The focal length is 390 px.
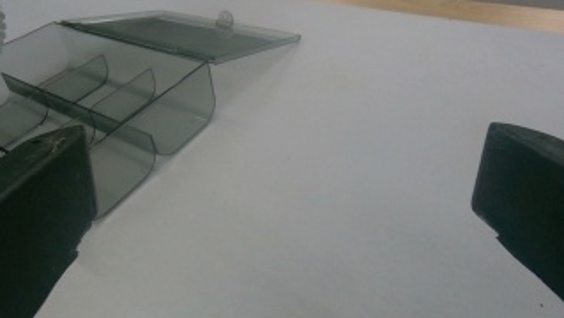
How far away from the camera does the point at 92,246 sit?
0.655 feet

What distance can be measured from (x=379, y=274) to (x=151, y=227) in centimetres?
11.9

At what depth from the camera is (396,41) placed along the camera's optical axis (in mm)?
339

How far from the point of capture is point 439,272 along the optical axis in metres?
0.179

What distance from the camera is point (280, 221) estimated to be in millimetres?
205

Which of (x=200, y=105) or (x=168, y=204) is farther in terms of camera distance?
(x=200, y=105)

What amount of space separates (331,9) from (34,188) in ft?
1.262

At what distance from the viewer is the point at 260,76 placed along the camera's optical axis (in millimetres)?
313

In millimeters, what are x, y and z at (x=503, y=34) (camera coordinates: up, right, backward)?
(106, 187, -333)

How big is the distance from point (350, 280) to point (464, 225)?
0.065 meters

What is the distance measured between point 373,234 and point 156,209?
119 millimetres

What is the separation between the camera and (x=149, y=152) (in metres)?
0.228

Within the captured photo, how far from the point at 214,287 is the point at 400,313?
82 millimetres

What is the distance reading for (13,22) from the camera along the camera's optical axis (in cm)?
44.4

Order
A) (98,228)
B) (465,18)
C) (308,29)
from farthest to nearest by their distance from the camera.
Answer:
1. (465,18)
2. (308,29)
3. (98,228)

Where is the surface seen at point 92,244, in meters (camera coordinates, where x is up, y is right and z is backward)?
(-0.046, -0.101, -0.201)

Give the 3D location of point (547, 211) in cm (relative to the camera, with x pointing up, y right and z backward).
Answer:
(-0.9, 4.6, -7.0)

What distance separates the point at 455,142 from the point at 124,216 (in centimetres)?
20.1

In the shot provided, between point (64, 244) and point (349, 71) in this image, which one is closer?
point (64, 244)

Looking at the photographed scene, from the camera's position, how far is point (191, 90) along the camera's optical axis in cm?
24.1

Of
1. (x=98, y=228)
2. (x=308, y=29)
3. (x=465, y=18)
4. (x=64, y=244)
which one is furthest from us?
(x=465, y=18)

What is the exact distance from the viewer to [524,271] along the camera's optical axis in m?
0.178

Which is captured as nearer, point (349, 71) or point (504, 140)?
point (504, 140)
